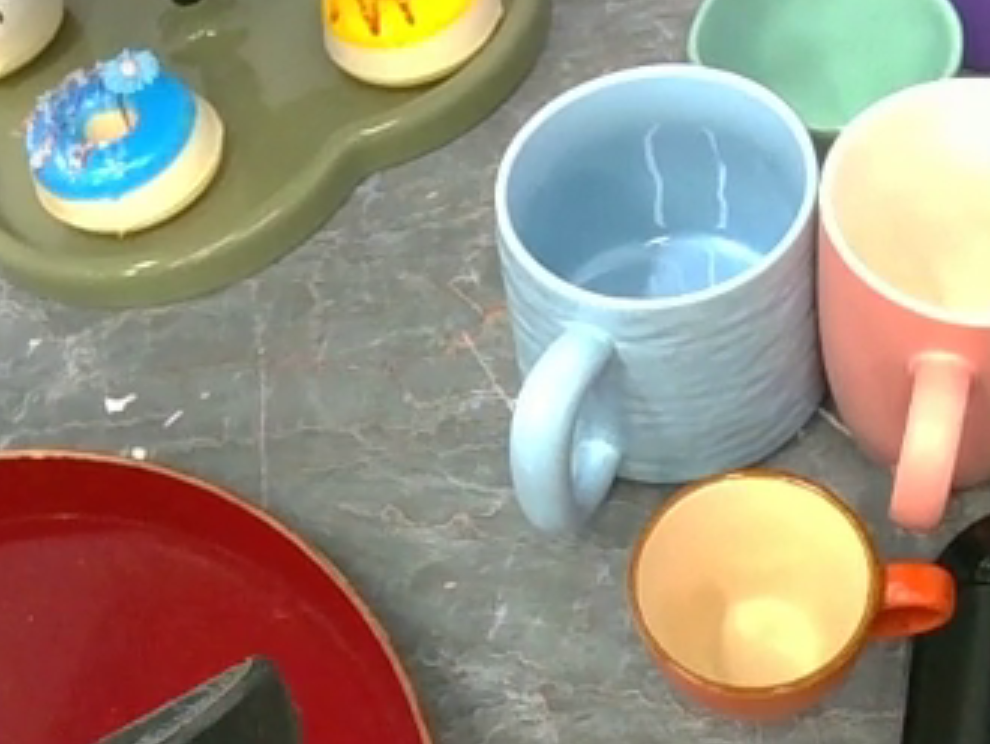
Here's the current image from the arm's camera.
(1) Measured horizontally, which is nearer the right border of the photo: the pink mug at pixel (979,193) or the blue mug at pixel (661,163)?
Solution: The pink mug
(2) Picture this frame reflected across its vertical center line. On which side of the pink mug at pixel (979,193), left or right, does the blue mug at pixel (661,163) land?
Solution: Right
